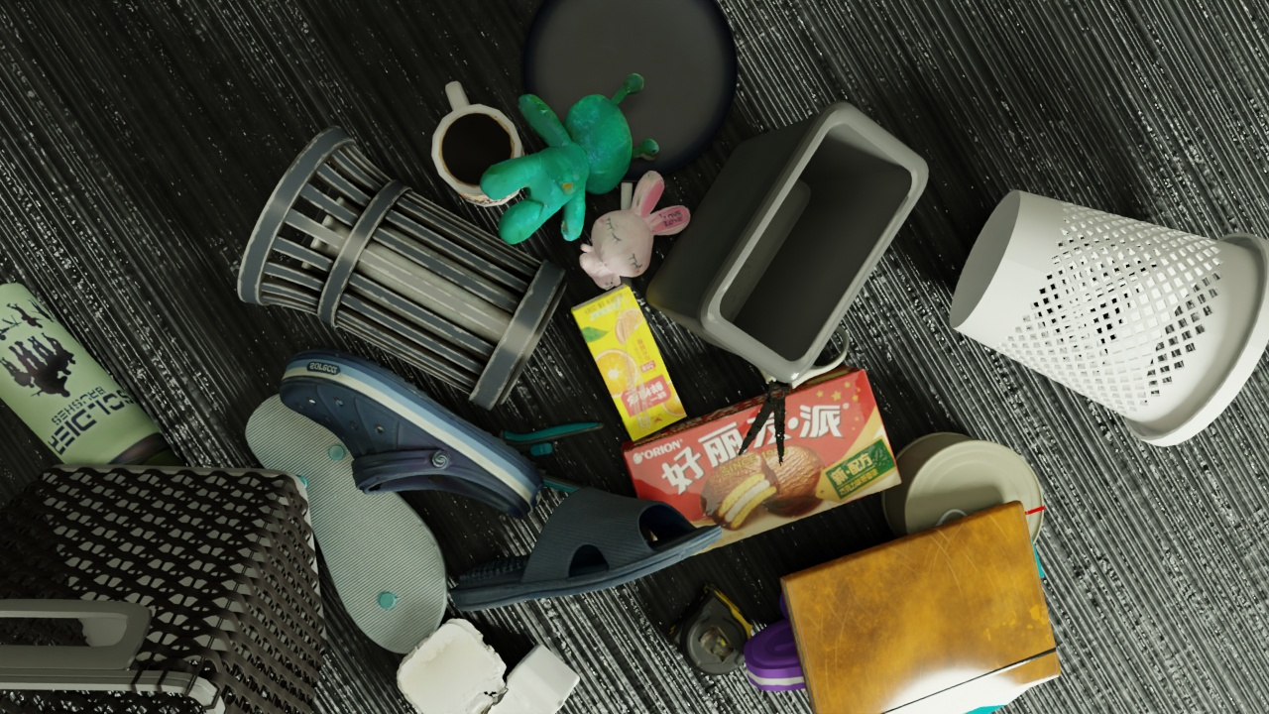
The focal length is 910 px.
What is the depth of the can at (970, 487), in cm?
85.3
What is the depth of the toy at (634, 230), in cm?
82.2
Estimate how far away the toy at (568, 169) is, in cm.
77.4
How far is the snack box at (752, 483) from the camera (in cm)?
84.8
